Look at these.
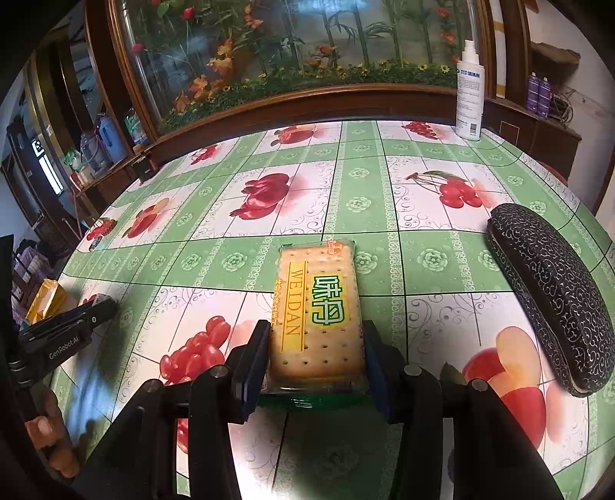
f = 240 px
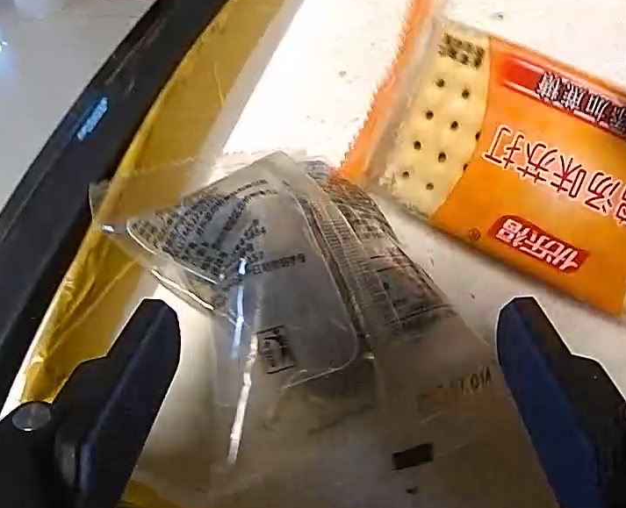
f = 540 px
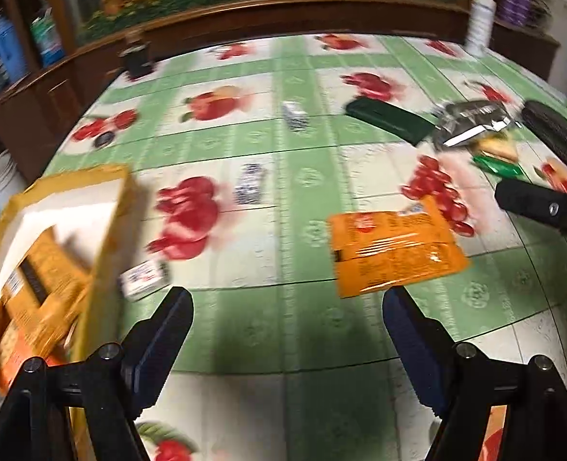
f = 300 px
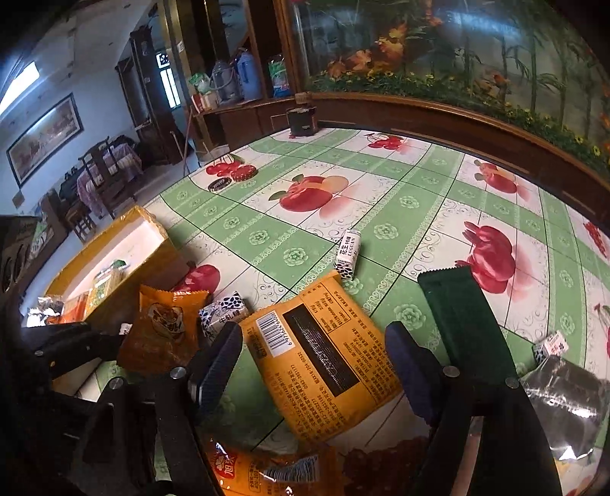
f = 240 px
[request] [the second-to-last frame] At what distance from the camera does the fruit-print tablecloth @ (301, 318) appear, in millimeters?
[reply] 179 mm
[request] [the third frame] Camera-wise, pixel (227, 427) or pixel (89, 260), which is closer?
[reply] pixel (227, 427)
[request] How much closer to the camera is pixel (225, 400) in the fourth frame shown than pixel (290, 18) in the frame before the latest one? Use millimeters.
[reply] 838 mm
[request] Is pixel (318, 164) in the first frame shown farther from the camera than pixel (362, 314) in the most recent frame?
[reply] yes
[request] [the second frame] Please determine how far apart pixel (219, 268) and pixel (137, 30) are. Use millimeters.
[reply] 174 mm
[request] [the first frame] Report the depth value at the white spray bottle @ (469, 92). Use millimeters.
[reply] 224 mm
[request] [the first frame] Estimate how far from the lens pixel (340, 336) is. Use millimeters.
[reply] 108 mm
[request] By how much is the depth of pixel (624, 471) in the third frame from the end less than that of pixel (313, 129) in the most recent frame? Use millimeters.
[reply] 371 mm
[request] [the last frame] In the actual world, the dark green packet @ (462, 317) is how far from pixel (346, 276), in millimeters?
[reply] 90 mm
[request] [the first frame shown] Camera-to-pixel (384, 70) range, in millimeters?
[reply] 753 mm
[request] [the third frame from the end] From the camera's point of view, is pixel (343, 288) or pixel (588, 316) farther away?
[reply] pixel (588, 316)
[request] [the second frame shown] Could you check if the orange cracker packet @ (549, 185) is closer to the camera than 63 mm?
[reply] no
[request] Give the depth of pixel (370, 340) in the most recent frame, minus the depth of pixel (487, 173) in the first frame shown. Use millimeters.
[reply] -99 mm
